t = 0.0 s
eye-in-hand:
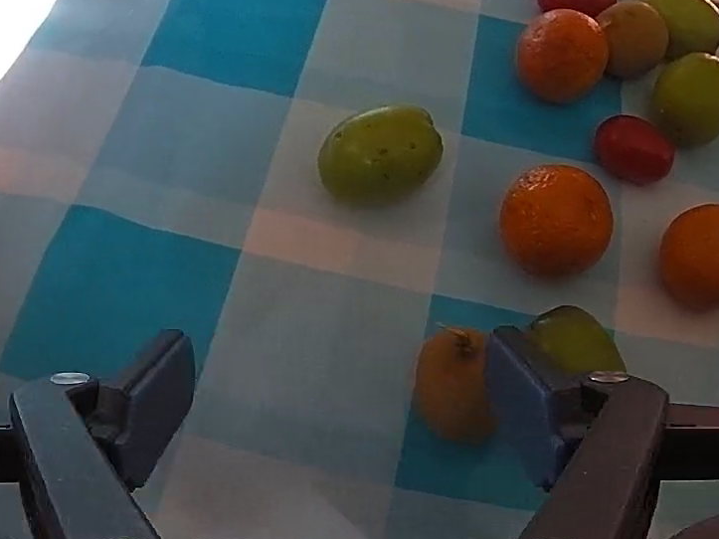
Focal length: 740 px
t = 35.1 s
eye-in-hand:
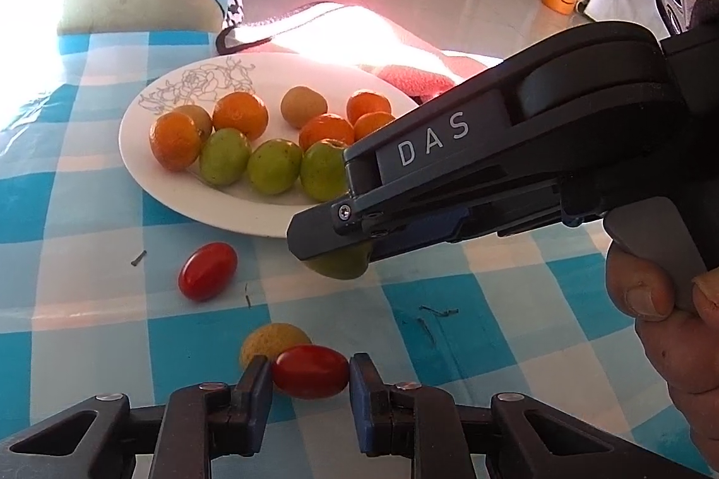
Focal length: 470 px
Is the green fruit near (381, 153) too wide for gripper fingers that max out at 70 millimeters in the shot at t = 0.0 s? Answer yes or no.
No.

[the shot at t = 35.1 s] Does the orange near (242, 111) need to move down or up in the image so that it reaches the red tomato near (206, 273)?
Down.

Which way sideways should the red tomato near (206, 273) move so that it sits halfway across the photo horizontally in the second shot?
Right.

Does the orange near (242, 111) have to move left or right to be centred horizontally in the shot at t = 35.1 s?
Right.

